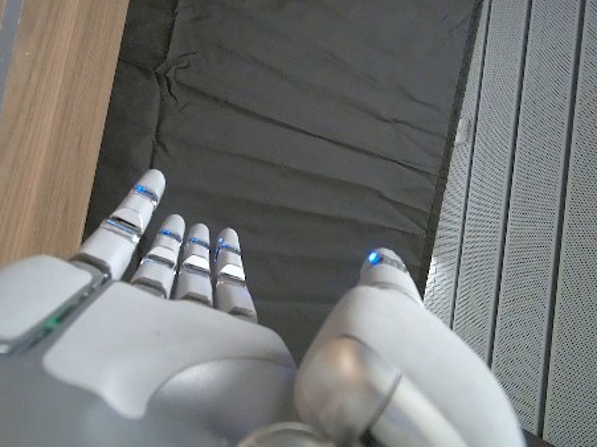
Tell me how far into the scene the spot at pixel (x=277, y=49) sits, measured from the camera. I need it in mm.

672 millimetres

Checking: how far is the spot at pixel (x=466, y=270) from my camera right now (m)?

1.592 metres

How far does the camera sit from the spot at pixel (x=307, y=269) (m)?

0.726 metres

